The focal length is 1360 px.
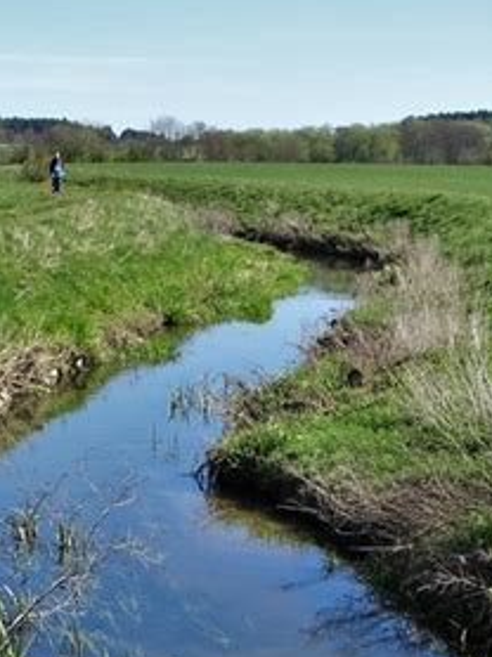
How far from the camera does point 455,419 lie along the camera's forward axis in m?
12.9

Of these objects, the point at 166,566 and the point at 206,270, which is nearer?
the point at 166,566

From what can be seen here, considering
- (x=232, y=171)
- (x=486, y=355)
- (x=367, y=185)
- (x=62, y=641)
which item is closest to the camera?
(x=62, y=641)

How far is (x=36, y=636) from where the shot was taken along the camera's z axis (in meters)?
9.83

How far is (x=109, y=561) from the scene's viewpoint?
11.9 metres

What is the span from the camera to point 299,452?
14197mm

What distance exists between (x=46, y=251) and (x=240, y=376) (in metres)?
7.55

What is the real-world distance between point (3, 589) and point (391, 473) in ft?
14.3

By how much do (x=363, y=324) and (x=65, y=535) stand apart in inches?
387

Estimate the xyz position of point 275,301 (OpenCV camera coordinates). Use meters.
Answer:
(0.66, -0.60, 31.45)

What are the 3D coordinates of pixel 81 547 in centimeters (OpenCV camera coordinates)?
(-145, 193, 1189)

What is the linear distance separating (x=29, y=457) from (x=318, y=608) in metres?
6.34

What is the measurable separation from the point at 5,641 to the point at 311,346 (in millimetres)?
13660

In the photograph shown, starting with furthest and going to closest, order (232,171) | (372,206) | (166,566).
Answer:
(232,171) → (372,206) → (166,566)

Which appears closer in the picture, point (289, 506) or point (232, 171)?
point (289, 506)

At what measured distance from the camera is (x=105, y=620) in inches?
409

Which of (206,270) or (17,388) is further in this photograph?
(206,270)

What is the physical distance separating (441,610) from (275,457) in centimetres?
406

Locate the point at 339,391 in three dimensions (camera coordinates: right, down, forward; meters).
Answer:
(1.14, 0.77, 16.82)

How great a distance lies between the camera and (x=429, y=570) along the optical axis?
1082cm

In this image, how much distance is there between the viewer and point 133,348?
81.6 feet

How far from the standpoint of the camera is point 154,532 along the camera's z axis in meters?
13.0

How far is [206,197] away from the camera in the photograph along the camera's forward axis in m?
57.6
